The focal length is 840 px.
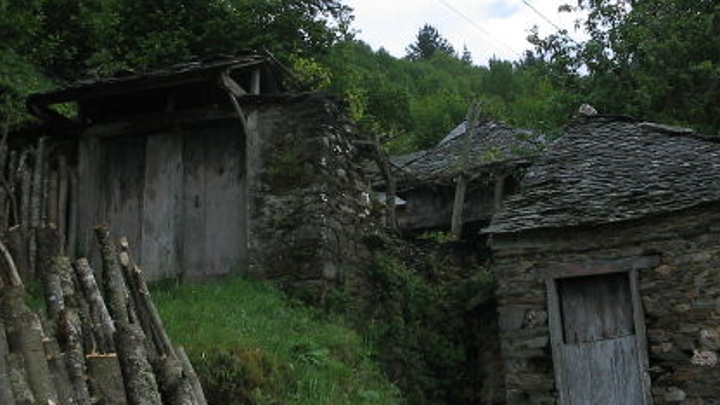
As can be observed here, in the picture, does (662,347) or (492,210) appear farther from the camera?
(492,210)

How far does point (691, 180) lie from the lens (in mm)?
9864

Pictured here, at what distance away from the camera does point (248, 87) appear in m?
11.6

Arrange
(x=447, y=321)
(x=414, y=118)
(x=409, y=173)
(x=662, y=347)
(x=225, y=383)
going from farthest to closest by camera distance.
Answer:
(x=414, y=118)
(x=409, y=173)
(x=447, y=321)
(x=662, y=347)
(x=225, y=383)

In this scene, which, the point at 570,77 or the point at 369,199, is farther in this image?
the point at 570,77

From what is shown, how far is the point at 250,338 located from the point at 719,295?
16.7ft

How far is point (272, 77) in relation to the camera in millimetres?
11707

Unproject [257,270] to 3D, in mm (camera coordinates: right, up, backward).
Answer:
(-1226, -822, -10216)

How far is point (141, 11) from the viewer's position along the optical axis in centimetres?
1799

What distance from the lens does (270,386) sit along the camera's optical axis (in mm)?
7266

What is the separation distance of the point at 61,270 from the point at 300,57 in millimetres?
13696

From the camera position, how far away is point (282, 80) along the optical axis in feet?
39.3

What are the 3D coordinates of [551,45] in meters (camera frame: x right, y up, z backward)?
(3.95, 3.23, -17.30)

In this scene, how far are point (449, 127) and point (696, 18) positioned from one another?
54.4ft

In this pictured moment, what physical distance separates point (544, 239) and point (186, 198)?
4.62m

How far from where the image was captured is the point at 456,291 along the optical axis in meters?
11.6

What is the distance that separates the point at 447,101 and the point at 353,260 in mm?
22965

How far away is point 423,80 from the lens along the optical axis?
42402 mm

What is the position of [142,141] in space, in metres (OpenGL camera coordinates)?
(-2.88, 0.81, -11.57)

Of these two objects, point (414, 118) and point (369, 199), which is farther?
point (414, 118)

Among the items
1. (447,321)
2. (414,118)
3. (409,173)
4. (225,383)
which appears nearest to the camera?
(225,383)

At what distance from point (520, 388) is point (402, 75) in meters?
33.8

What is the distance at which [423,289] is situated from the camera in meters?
11.5
